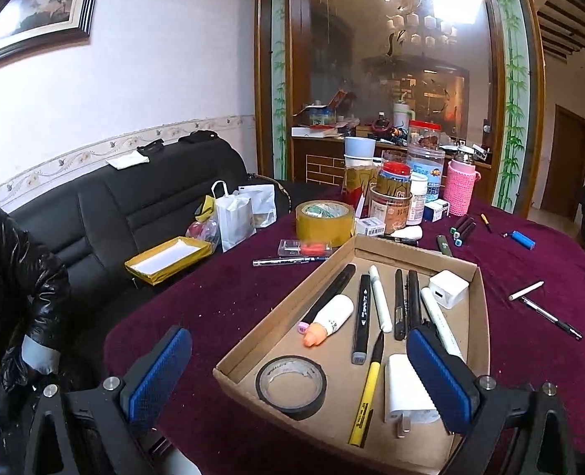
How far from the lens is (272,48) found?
1.426m

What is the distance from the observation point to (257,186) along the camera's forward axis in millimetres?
1193

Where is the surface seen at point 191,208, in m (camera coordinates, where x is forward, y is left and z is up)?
(1.185, 0.495, 0.148)

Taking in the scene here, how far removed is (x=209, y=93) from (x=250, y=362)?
171.8 cm

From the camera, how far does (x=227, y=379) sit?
0.532 ft

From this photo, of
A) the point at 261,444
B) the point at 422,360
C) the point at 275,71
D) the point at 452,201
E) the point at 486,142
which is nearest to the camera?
the point at 422,360

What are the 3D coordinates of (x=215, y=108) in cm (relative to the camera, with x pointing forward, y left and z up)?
(153.4, 52.5, 88.6)

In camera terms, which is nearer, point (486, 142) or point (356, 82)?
point (486, 142)

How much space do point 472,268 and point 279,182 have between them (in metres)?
1.347

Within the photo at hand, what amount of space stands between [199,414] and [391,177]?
0.445 m

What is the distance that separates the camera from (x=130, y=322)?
0.269m

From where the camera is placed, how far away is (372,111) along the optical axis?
1.379 metres

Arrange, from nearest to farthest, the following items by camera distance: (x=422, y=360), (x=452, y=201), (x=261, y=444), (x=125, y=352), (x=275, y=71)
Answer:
(x=422, y=360) → (x=261, y=444) → (x=125, y=352) → (x=452, y=201) → (x=275, y=71)

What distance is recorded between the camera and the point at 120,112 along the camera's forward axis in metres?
0.982

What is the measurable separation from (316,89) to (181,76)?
0.873 metres

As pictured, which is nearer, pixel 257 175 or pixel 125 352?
pixel 125 352

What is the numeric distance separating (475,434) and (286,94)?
168.4 centimetres

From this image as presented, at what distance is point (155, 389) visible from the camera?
0.067 meters

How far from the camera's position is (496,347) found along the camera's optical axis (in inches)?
8.30

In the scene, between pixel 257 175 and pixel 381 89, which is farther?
pixel 257 175

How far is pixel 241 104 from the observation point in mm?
1722

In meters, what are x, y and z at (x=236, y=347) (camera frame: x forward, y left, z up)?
(0.196, 0.047, -0.091)

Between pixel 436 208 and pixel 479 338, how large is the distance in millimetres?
398
